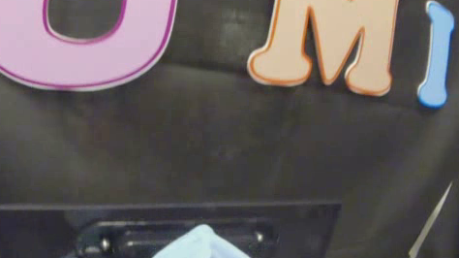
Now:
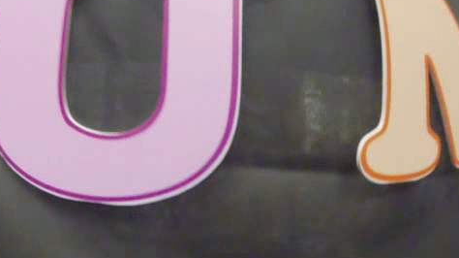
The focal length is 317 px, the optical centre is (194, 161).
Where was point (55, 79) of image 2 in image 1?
[40, 4]
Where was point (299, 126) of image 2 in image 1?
[212, 42]
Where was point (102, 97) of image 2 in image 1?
[75, 17]
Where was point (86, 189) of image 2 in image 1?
[57, 79]
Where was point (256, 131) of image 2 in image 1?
[182, 42]
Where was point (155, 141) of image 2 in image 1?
[112, 45]
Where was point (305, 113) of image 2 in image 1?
[219, 35]
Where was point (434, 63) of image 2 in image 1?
[314, 12]
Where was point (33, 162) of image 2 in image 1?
[15, 61]
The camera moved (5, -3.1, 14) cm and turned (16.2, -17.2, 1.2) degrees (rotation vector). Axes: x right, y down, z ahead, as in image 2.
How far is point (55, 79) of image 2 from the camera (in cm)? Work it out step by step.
Match in image 1: (40, 4)
Lens distortion: too large to triangulate
Depth ≈ 29.1 cm
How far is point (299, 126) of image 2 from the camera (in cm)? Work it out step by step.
Match in image 1: (212, 42)
Lens distortion: too large to triangulate
Depth ≈ 28.0 cm
